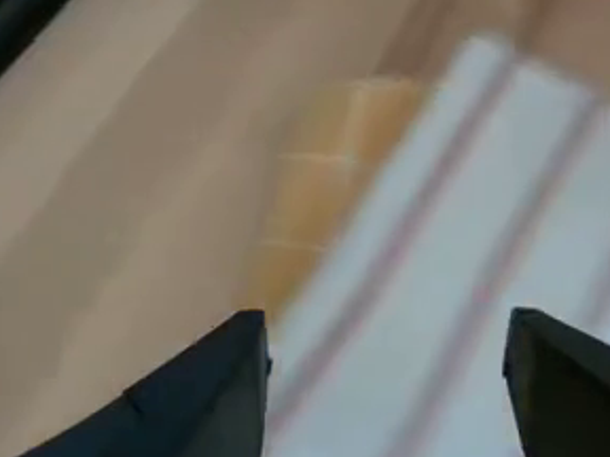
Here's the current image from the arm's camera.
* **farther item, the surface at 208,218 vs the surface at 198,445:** The surface at 208,218
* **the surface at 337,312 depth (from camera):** 22.3 centimeters
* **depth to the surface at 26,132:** 27.3 centimeters
